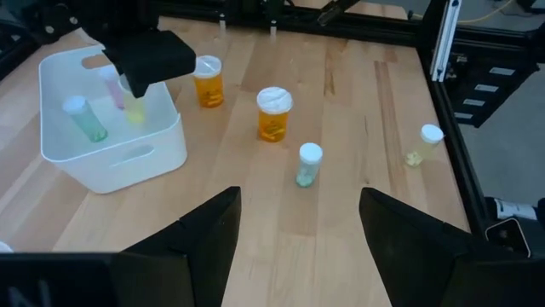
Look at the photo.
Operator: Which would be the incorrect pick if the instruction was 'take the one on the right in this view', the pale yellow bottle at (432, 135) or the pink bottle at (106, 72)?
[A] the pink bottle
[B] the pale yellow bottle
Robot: A
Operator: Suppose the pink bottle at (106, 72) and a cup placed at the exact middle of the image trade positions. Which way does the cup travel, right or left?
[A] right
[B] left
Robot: B
